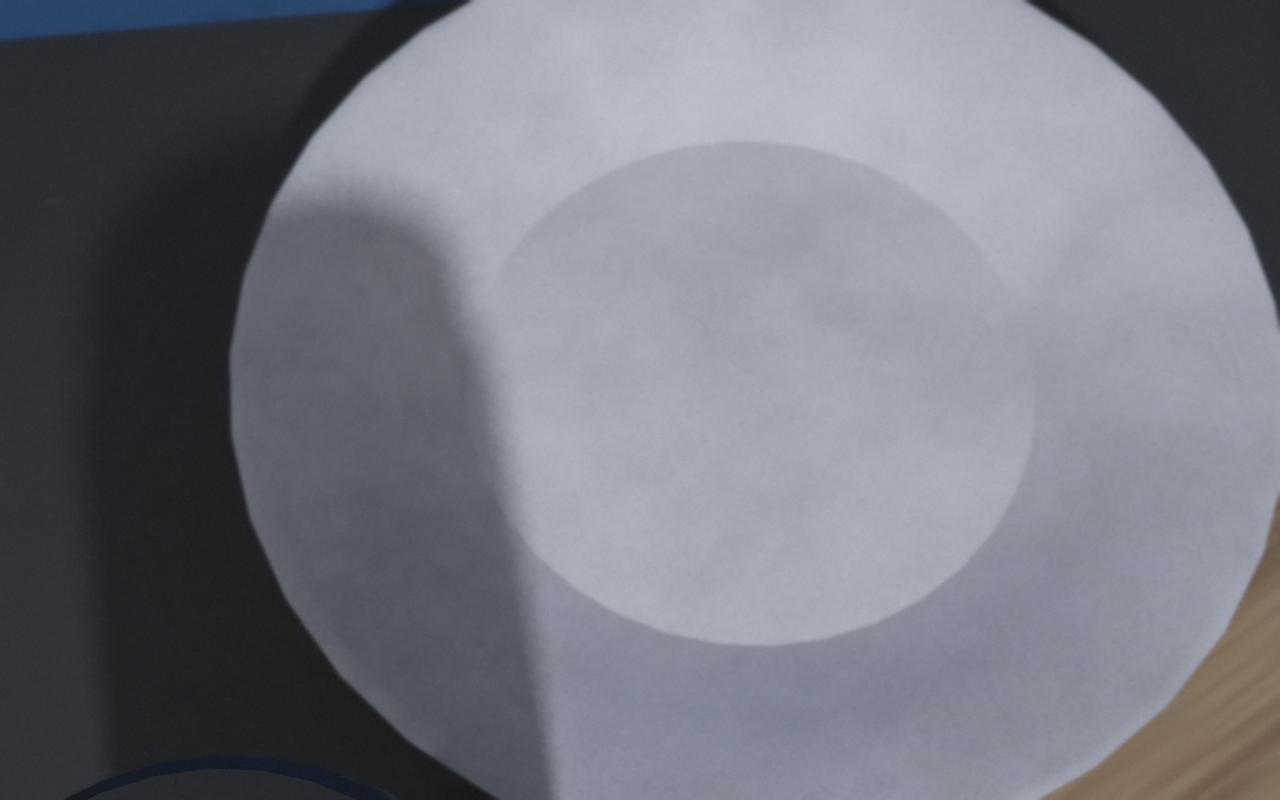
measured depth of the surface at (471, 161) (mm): 344
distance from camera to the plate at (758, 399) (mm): 325
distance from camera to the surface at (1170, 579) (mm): 291
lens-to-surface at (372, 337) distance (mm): 324
